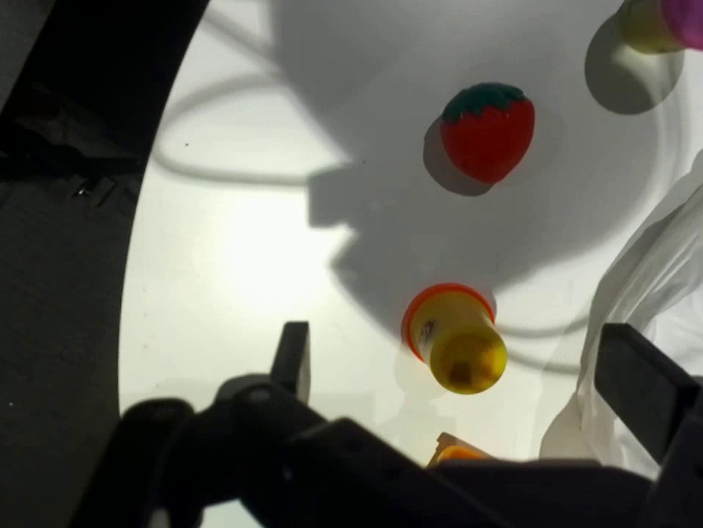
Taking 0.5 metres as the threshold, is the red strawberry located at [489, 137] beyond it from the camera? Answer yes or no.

no

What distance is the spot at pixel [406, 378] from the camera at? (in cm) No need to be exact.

Approximately 32 centimetres.

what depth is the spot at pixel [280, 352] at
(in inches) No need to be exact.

Depth: 5 inches.

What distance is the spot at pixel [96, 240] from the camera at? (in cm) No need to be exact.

That's 98 centimetres.

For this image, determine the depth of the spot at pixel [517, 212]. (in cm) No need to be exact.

Depth: 30 centimetres.

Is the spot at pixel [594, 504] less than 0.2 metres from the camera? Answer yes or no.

yes

